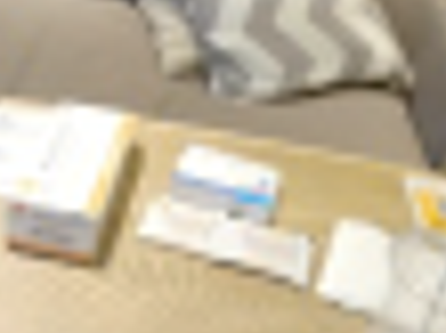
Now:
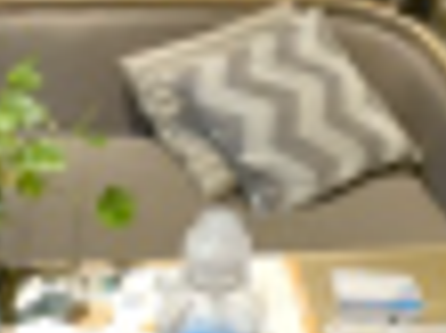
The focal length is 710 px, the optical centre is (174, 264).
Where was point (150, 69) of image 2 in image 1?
out of view
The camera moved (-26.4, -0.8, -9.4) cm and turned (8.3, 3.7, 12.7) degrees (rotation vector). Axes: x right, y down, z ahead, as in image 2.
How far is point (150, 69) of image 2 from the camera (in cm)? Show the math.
Same point in image 1: out of view, so can't triangulate
Depth ≈ 161.0 cm
